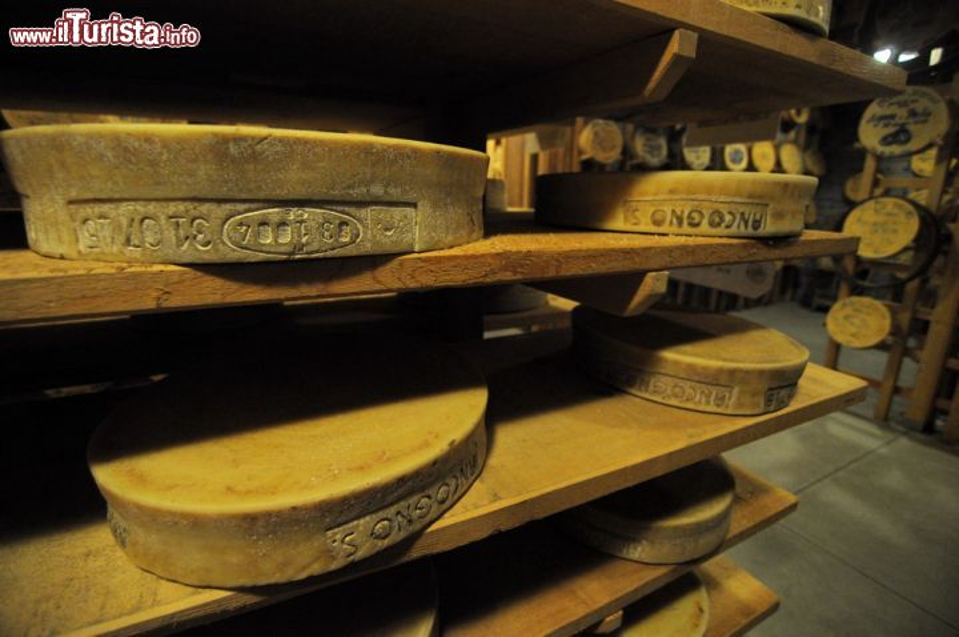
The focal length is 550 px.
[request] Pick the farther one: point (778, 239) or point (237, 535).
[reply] point (778, 239)
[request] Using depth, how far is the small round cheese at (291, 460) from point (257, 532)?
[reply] 60 mm
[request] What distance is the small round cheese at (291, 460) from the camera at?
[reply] 403 mm
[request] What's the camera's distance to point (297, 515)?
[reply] 357 mm
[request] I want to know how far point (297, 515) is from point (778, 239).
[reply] 540 mm
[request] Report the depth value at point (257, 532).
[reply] 355 mm
